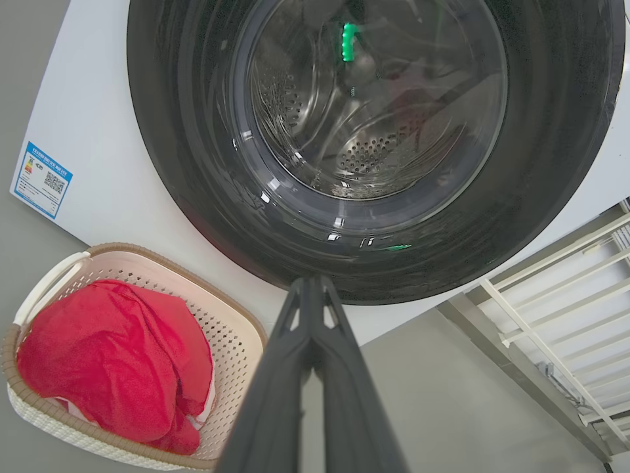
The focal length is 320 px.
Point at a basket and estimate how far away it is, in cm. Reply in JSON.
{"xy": [121, 261], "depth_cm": 41.7}
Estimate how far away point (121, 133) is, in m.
0.376
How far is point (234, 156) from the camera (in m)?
0.370
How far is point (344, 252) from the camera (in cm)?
41.2
